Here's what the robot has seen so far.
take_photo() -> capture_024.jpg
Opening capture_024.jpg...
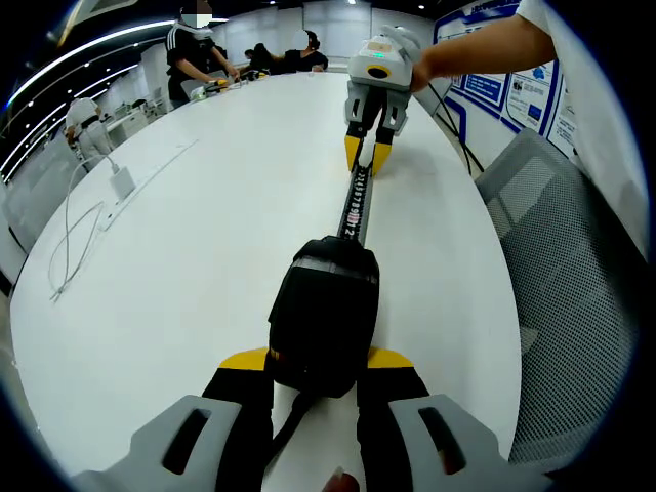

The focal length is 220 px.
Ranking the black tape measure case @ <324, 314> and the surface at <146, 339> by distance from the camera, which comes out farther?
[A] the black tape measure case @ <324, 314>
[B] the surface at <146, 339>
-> B
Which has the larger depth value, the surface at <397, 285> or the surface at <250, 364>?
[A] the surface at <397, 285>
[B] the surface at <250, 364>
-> A
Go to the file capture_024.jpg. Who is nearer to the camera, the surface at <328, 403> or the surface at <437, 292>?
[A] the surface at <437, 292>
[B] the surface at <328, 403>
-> B
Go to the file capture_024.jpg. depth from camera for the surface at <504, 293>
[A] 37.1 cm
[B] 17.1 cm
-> B
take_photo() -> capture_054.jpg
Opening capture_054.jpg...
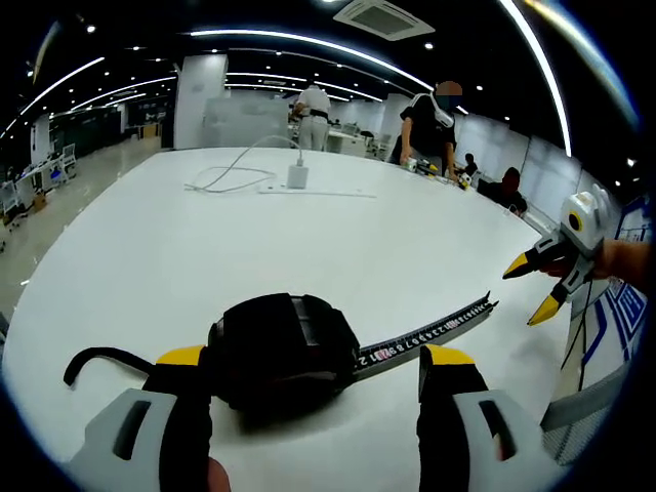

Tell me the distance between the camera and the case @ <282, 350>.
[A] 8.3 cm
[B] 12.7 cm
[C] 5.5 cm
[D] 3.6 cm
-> A
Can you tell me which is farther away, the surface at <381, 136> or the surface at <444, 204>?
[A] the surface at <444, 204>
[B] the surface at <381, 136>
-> B
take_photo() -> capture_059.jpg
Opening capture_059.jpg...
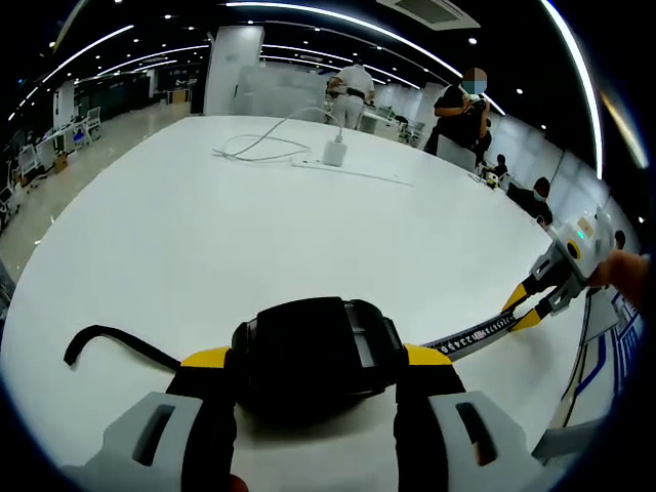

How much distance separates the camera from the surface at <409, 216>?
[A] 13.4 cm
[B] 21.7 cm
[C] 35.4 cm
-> C
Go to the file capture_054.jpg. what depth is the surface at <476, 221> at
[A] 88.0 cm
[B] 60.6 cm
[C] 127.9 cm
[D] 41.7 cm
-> B
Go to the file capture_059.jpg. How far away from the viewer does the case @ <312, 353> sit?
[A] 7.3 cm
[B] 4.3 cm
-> A
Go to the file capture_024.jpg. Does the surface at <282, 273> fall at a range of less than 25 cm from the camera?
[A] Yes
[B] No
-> A
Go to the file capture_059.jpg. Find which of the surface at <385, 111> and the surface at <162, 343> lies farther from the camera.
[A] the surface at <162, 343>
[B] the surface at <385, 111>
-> B
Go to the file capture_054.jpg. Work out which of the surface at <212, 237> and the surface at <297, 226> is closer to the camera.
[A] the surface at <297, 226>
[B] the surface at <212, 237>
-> B
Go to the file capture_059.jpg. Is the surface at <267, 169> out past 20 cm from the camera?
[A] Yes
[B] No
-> A
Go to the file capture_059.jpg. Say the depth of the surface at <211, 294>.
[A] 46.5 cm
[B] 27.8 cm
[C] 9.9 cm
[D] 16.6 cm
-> D
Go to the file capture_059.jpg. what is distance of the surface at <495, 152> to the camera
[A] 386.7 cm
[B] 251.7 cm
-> A
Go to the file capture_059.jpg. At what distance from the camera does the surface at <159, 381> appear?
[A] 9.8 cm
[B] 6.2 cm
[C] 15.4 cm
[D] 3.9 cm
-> A
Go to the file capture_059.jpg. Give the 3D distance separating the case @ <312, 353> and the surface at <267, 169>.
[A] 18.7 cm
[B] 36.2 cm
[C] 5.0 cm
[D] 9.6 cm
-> B
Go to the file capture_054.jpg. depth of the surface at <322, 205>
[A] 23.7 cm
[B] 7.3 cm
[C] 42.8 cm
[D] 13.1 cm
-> C
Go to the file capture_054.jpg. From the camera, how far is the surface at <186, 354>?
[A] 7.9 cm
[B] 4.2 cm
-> A
